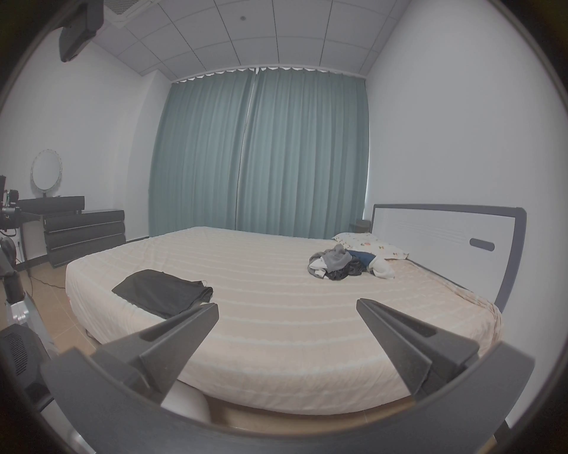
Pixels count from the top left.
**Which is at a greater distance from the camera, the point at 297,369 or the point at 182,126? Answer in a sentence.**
I'd go with the point at 182,126.

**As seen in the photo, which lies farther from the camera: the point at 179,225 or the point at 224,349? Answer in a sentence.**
The point at 179,225 is more distant.

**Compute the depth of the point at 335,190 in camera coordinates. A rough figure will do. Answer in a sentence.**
It's roughly 190 cm from the lens.

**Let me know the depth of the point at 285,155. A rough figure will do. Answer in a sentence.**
The depth is 187 cm.

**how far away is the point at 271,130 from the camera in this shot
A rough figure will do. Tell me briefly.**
Approximately 183 cm.

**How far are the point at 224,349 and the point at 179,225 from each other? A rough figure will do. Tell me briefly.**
Straight line: 233 cm.

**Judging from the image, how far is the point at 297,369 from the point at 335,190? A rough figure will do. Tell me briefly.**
Just about 193 cm.

